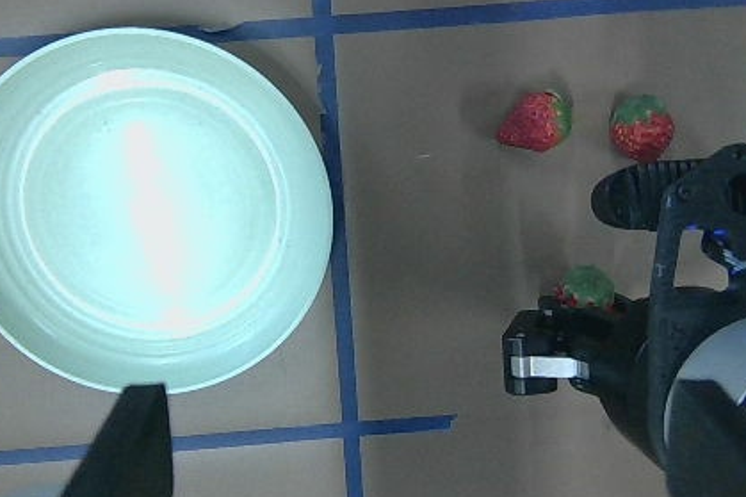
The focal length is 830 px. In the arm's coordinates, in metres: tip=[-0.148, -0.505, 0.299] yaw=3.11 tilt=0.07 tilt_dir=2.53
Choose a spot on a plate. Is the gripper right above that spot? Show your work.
Plate: at (139, 198)
Where the gripper would land: (358, 142)
Offset right in the picture ≈ -0.117 m
Offset up in the picture ≈ -0.026 m
Picture right, in the arm's axes = (cos(yaw), sin(yaw)) = (cos(3.11), sin(3.11)) = (-1.000, 0.032)
Picture up, in the arm's axes = (-sin(yaw), cos(yaw)) = (-0.032, -1.000)
Move = offset right · picture right + offset up · picture up = -0.117 · (-1.000, 0.032) + (-0.026) · (-0.032, -1.000) = (0.118, 0.022) m
New position = tip + move = (-0.148, -0.505) + (0.118, 0.022) = (-0.030, -0.483) m
Length of the move = √(0.118² + 0.022²) = 0.120 m
Lined up (within 0.02 m)? 0.120 ≥ 0.02, so no
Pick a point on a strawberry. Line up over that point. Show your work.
Strawberry: at (641, 127)
Where the gripper would land: (358, 142)
Offset right in the picture ≈ 0.144 m
Offset up in the picture ≈ 0.009 m
Picture right, in the arm's axes = (cos(yaw), sin(yaw)) = (cos(3.11), sin(3.11)) = (-1.000, 0.032)
Picture up, in the arm's axes = (-sin(yaw), cos(yaw)) = (-0.032, -1.000)
Move = offset right · picture right + offset up · picture up = 0.144 · (-1.000, 0.032) + 0.009 · (-0.032, -1.000) = (-0.144, -0.004) m
New position = tip + move = (-0.148, -0.505) + (-0.144, -0.004) = (-0.292, -0.509) m
Length of the move = √((-0.144)² + (-0.004)²) = 0.144 m
Already lined up (within 0.02 m)? 0.144 ≥ 0.02, so no
